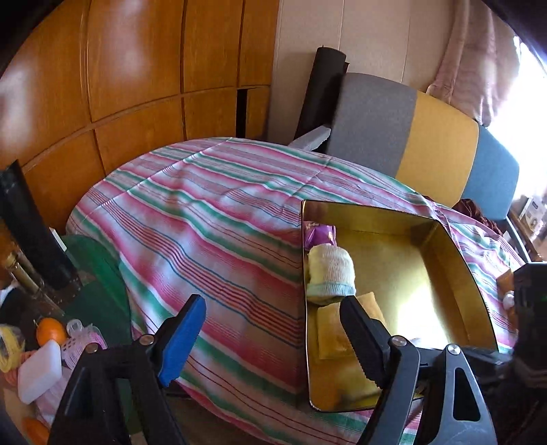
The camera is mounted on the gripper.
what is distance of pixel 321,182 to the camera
17.9 inches
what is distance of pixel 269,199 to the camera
15.4 inches
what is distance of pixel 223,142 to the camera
24.1 inches
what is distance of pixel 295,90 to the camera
43.5 inches
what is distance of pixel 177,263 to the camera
10.3 inches
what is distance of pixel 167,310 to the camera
8.3 inches
